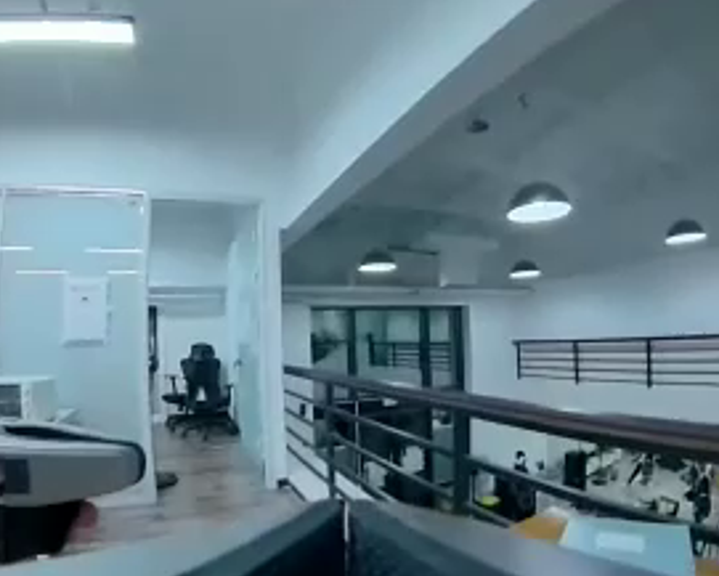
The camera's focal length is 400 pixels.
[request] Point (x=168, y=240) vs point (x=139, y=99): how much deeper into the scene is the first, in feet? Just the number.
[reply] 7.2
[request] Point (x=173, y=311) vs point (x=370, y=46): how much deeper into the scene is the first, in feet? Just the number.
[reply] 11.4
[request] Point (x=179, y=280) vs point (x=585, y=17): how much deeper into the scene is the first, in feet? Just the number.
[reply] 13.6
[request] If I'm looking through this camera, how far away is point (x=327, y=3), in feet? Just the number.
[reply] 8.2
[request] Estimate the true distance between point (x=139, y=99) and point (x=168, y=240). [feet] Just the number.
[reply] 8.2
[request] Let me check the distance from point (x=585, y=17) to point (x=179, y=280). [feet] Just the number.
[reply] 17.2
